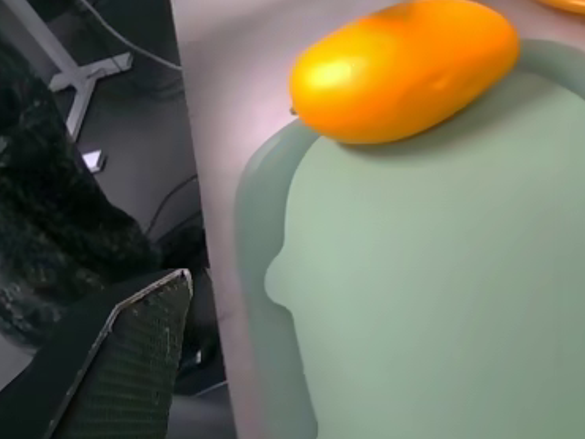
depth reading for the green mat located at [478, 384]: 222 millimetres
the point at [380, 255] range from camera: 269 millimetres
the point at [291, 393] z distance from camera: 244 millimetres
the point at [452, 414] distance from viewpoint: 218 millimetres
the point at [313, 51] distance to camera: 288 millimetres
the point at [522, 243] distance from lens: 250 millimetres
